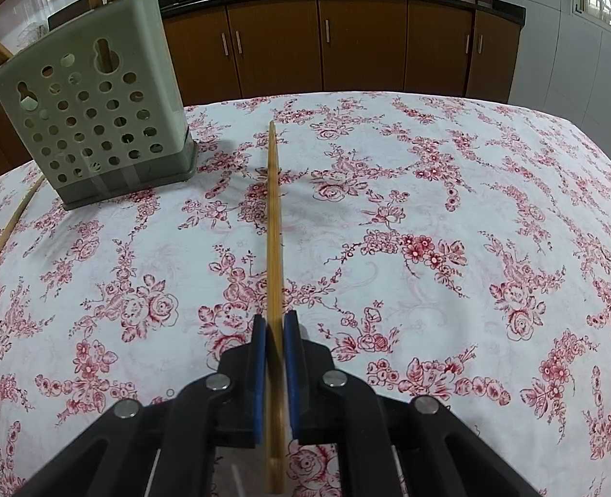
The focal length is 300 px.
Looking through the camera, the spot at (427, 97) is about 30.5 cm away.
Measured from the camera, the spot at (313, 168) is 20.5 cm away.
The spot at (334, 383) appears at a camera distance of 7.2 cm.
The spot at (334, 383) and the spot at (53, 136) sit about 22.9 cm from each other.
